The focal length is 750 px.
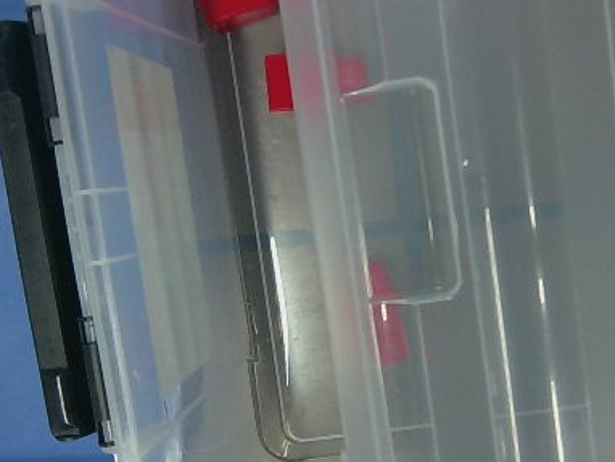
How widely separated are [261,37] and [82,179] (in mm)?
188

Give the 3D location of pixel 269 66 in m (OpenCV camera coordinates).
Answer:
(-0.020, -0.090, 0.413)

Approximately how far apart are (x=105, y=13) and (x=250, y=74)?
0.138 meters

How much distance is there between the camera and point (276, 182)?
452 mm

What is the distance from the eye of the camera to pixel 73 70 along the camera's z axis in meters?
0.291

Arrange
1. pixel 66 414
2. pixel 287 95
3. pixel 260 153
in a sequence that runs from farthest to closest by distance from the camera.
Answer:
pixel 260 153 → pixel 287 95 → pixel 66 414

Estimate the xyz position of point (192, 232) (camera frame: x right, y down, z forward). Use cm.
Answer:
(-5.9, 0.1, 38.6)

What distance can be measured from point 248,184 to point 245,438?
6.05 inches

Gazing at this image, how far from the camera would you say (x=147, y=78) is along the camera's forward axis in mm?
350

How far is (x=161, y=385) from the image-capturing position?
12.84 inches

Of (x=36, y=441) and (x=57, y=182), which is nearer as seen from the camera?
(x=57, y=182)

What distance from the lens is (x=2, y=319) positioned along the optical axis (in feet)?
1.555

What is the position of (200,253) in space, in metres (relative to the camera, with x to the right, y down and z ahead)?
(-0.056, 0.012, 0.394)

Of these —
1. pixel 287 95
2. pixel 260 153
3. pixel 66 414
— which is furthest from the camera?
pixel 260 153

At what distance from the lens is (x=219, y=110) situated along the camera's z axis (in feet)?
1.485

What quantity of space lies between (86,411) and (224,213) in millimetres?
159

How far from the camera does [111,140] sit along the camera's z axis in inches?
12.07

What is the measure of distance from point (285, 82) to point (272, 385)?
7.21 inches

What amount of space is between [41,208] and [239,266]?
0.160m

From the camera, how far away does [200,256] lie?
0.393m

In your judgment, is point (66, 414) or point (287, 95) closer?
point (66, 414)

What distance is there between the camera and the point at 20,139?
0.315 metres
